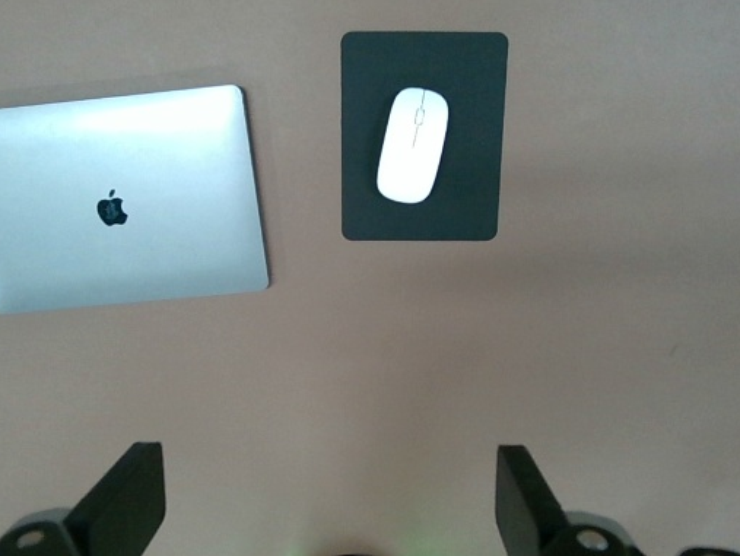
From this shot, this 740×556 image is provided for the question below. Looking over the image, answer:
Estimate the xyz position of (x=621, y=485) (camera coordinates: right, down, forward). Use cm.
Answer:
(30.7, 25.3, 69.7)

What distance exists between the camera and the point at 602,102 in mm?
567

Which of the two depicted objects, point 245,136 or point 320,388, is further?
point 320,388

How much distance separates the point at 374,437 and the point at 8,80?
21.32 inches

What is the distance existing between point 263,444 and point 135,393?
0.520 ft

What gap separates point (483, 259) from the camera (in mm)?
611

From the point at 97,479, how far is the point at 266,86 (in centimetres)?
50.2

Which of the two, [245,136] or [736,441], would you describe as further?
[736,441]

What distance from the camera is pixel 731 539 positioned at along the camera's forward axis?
0.725m

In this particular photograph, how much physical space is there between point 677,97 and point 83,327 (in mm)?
675

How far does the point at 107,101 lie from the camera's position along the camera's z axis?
21.58 inches

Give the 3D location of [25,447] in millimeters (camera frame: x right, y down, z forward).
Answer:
(-405, 199, 663)

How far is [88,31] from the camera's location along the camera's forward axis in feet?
1.757

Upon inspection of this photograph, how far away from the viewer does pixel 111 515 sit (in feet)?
0.394

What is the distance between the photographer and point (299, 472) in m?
0.681

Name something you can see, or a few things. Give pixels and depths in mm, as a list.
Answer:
- white mouse (415, 145): 549 mm
- shut silver laptop (114, 216): 580 mm

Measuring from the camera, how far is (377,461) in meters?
0.680

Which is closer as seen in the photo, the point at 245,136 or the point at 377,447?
the point at 245,136
